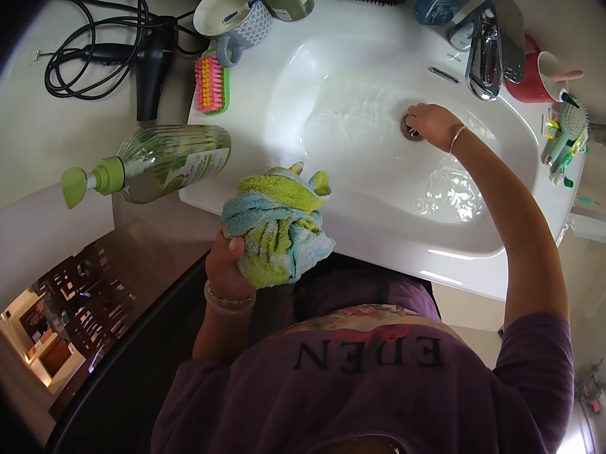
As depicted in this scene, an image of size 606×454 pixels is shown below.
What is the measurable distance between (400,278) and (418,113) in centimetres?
29.4

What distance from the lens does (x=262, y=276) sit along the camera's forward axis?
0.223 meters

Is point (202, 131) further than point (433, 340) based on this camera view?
Yes

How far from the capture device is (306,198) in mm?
228

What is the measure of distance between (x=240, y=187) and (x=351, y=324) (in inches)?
6.59

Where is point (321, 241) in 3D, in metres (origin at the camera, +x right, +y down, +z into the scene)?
(0.021, 0.017, 0.270)

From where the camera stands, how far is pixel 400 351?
16.7 cm

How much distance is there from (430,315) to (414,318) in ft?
0.600

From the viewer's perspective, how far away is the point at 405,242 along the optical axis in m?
0.411

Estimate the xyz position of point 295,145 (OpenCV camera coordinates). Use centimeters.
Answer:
(-1.5, -14.7, 40.5)

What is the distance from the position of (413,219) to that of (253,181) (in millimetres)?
355

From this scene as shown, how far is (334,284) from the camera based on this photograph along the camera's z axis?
0.389 m

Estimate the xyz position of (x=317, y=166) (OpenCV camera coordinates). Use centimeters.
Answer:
(2.8, -11.8, 44.3)

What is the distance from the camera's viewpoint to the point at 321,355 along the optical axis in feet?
0.592

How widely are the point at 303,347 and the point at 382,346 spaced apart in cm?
7.2

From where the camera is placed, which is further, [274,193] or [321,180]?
[321,180]

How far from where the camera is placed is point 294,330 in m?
0.223

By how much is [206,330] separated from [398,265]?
1.089 ft

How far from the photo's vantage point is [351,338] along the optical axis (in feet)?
0.640

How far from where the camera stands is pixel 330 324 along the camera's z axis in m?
0.224
